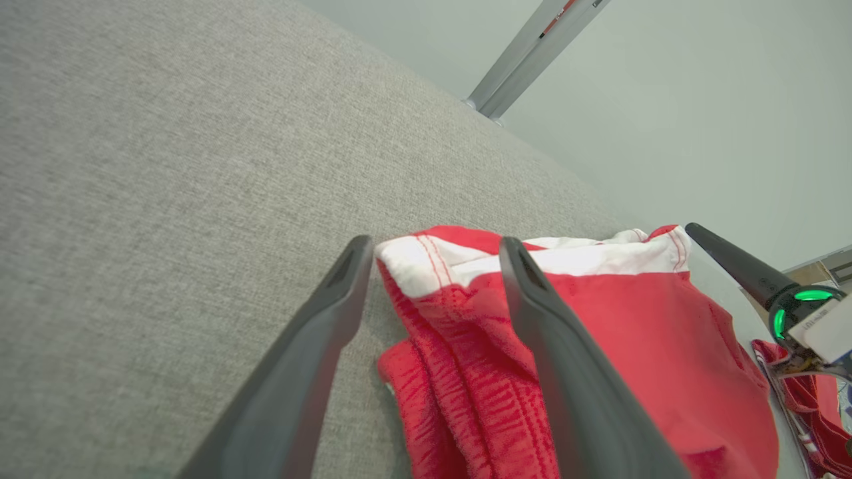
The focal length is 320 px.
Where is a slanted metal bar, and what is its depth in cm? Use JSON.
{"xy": [532, 55], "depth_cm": 52.7}
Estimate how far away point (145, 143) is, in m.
0.120
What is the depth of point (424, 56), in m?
0.542
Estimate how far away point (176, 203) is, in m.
0.115
